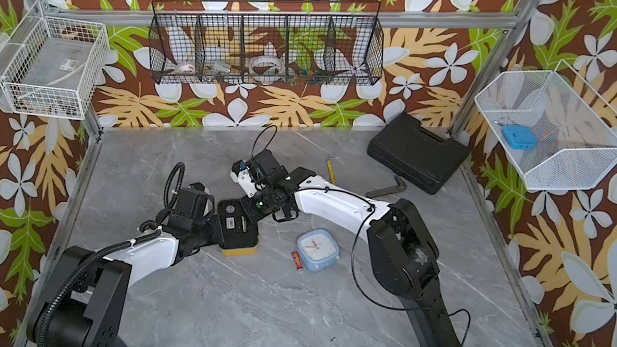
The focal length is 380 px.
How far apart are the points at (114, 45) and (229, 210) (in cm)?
54.8
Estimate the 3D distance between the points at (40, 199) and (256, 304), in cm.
60.9
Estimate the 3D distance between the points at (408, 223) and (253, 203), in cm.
37.3
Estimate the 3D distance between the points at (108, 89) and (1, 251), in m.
0.542
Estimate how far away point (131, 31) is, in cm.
99.0
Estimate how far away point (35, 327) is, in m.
0.459
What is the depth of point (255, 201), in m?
0.854
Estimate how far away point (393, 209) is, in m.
0.596
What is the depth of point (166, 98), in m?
1.176
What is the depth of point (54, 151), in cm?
102.7
